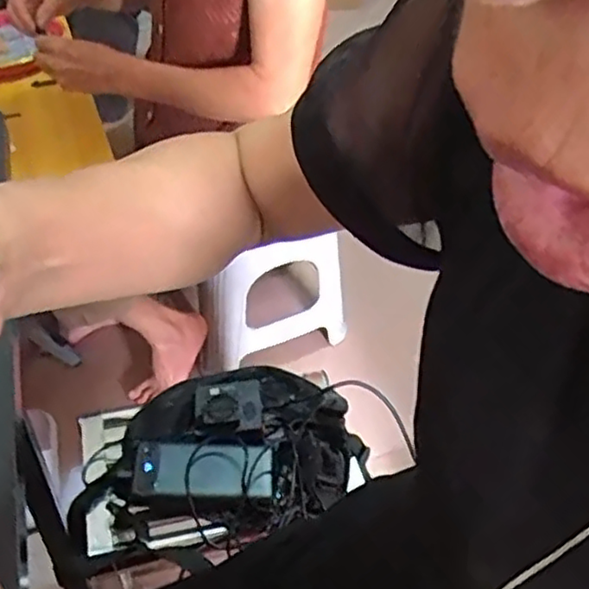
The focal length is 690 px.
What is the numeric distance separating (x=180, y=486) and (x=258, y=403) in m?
0.127

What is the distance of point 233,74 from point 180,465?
18.84 inches

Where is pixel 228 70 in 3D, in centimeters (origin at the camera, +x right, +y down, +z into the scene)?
(-8.3, -27.9, 86.4)

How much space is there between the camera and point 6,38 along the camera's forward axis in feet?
3.625

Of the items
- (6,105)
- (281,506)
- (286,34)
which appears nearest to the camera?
(281,506)

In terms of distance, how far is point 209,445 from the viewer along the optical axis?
2.439ft

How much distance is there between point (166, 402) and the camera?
81.5 centimetres

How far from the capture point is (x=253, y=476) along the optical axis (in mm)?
733

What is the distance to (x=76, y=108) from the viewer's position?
3.450 ft

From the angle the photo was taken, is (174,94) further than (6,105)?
No

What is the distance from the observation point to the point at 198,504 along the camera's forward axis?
727 millimetres

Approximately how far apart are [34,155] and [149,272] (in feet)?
2.650

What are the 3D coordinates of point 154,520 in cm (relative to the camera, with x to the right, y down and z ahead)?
(-14.9, 24.0, 71.8)

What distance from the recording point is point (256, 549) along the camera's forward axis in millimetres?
506

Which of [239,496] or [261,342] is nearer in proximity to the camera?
[239,496]

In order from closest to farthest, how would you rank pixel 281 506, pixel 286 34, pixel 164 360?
pixel 281 506 → pixel 286 34 → pixel 164 360

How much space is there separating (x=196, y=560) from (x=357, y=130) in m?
0.534

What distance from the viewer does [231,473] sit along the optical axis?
733 mm

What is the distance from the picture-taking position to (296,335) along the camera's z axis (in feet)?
4.083

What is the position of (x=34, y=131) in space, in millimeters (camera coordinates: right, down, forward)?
(-393, -246, 1040)

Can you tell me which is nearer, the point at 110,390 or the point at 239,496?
the point at 239,496

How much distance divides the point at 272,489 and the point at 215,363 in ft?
1.588

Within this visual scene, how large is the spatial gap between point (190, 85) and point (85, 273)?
63.6 cm
